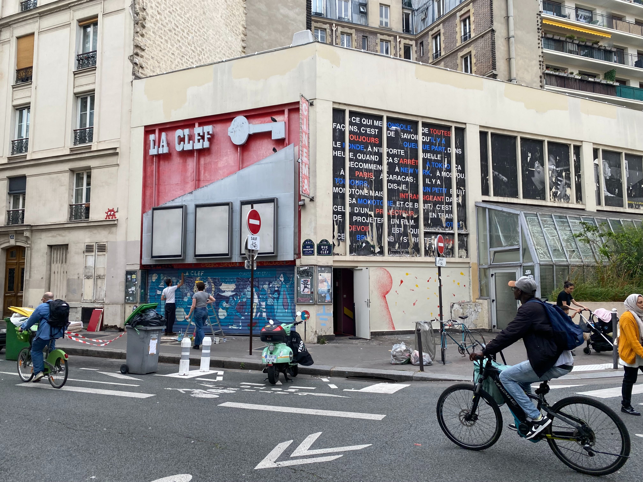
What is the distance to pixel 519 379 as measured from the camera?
456 centimetres

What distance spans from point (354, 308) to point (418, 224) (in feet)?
11.2

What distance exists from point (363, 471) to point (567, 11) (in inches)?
1486

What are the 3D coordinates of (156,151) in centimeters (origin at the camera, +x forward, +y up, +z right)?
(1697, 305, -559)

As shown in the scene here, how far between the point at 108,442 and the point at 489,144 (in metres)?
15.8

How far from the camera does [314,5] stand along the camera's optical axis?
41.4 metres

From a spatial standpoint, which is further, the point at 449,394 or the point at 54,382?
the point at 54,382

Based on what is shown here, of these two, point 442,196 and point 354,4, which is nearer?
point 442,196

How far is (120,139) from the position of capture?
57.9 feet

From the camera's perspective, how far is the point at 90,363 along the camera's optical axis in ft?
36.8

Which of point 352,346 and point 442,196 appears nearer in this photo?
point 352,346

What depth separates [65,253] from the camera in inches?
731

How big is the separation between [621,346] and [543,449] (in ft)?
7.72

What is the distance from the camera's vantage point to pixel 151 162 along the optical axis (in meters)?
17.2

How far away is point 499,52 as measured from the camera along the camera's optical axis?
27641 millimetres

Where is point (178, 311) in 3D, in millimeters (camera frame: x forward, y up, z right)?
(16297, -2287, -4660)

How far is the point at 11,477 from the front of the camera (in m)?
4.29

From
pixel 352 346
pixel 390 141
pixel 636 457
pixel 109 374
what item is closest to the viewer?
pixel 636 457

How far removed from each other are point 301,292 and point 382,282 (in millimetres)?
2612

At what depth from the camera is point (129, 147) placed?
17.5 metres

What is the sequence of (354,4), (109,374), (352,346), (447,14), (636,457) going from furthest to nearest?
(354,4) > (447,14) > (352,346) > (109,374) > (636,457)

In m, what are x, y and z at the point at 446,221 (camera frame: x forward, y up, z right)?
(16.66, 0.66, 4.17)

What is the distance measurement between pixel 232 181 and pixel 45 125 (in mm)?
8879
